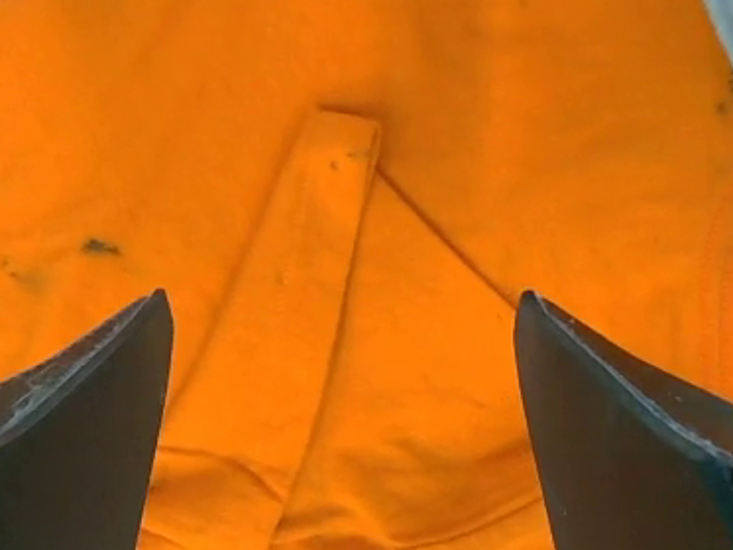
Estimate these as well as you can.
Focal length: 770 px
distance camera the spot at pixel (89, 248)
About 262 mm.
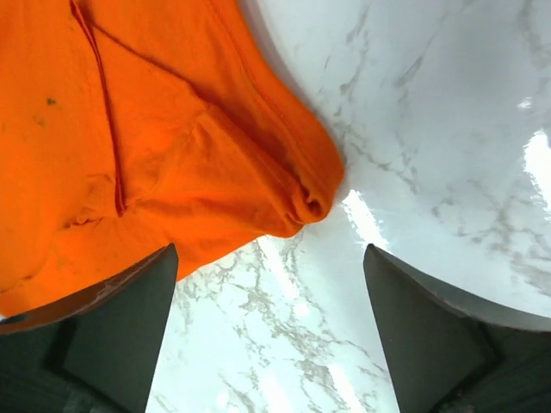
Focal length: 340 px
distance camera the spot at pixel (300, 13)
About 172 mm.
